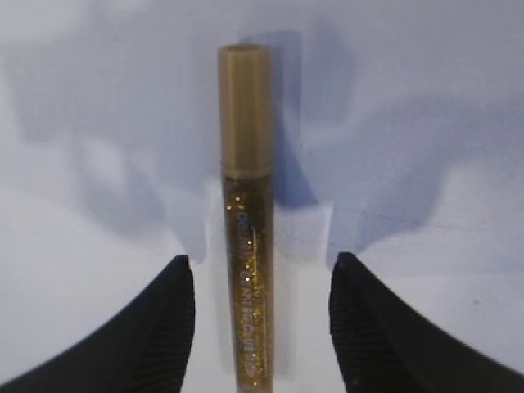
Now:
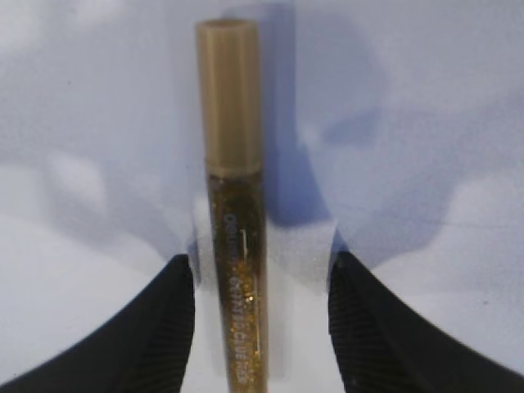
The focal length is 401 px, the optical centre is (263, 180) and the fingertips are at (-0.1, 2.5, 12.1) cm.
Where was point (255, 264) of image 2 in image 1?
[263, 260]
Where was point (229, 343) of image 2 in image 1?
[238, 335]
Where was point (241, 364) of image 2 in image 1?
[248, 356]
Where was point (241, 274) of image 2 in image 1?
[250, 268]
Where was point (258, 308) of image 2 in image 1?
[265, 302]
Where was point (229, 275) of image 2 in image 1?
[240, 269]
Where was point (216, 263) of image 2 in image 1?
[228, 257]
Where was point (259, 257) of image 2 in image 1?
[267, 253]
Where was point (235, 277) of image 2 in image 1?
[245, 270]
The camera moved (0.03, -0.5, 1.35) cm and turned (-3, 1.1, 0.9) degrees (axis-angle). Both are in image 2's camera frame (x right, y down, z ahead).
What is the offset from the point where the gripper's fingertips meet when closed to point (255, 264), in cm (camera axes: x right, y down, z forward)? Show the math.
In image 1: (263, 260)
Lens distortion: small
Corrected for the turn = (263, 260) rotated by (3, -1.1, -0.9) degrees = (256, 238)
Shift in y = 238 - 264 = -26 px
Pixels from centre = 238 - 180 = 58 px
Depth = (focal length * move down - pixels from centre * move ahead) / shift = (401 * (-0.5) - 58 * 1.35) / (-26) = (-200.5 - 78.3) / (-26) = -278.8 / (-26) = 10.7 cm
Right of the camera = (x - centre x) * depth / focal length = (255 - 263) * 10.7 / 401 = -0.2 cm
Down from the camera = (y - centre y) * depth / focal length = (264 - 180) * 10.7 / 401 = 2.2 cm
From the fingertips = (right, down, depth) - fingertips = (-0.2, 2.2, 10.7) - (-0.1, 2.5, 12.1) = (-0.1, -0.3, -1.4) cm
If I closed now, would that point be between the fingertips? yes
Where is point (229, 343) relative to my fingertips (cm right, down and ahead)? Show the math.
In image 1: (238, 335)
Lens distortion: small
Corrected for the turn = (238, 335) rotated by (3, -1.1, -0.9) degrees = (233, 312)
Shift in y = 312 - 343 = -31 px
Pixels from centre = 312 - 180 = 132 px
Depth = (focal length * move down - pixels from centre * move ahead) / shift = (401 * (-0.5) - 132 * 1.35) / (-31) = (-200.5 - 178.2) / (-31) = -378.7 / (-31) = 12.2 cm
Right of the camera = (x - centre x) * depth / focal length = (229 - 263) * 12.2 / 401 = -1.0 cm
Down from the camera = (y - centre y) * depth / focal length = (343 - 180) * 12.2 / 401 = 5.0 cm
From the fingertips = (right, down, depth) - fingertips = (-1.0, 5.0, 12.2) - (-0.1, 2.5, 12.1) = (-0.9, 2.5, 0.1) cm
If I closed now, would that point be between the fingertips? no
